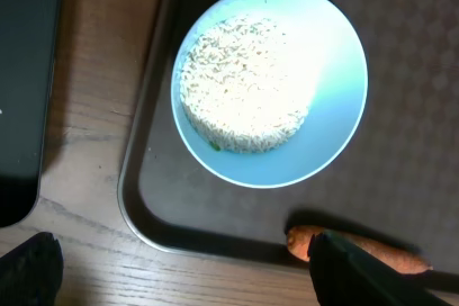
> How do I reposition the tool tip sideways and up or down so it's aimed at the carrot? Tell me briefly.
I'd say 0.176 m to the right and 0.155 m down.
> how far away is the carrot from the camera in this shot
Tell me briefly.
0.289 m.
